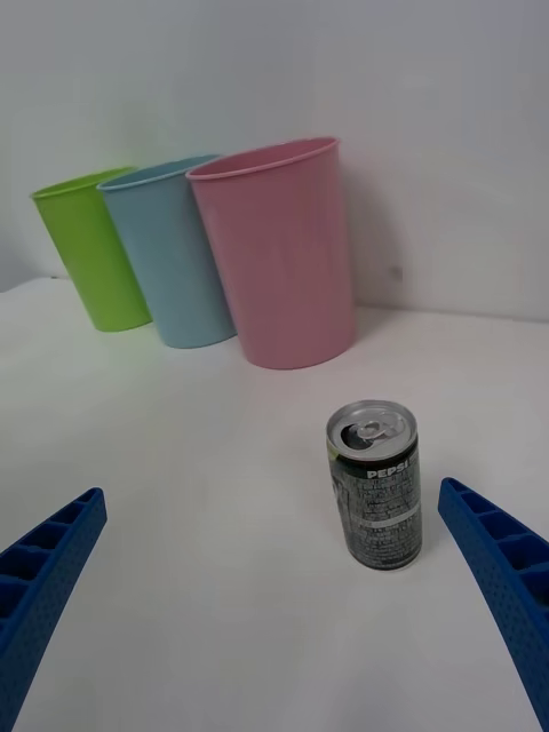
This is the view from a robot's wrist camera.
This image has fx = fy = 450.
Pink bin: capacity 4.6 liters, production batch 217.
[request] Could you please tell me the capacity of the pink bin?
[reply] 4.6 liters
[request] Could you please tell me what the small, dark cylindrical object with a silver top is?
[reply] An opened Pepsi can
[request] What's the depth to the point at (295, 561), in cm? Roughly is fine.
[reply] 31
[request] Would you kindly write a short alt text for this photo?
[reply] A small drink can stands on a white surface in front of green, blue and pink bins, between two blue gripper fingers.
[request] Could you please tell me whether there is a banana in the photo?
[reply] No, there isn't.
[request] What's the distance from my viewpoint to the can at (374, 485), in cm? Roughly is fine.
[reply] 25
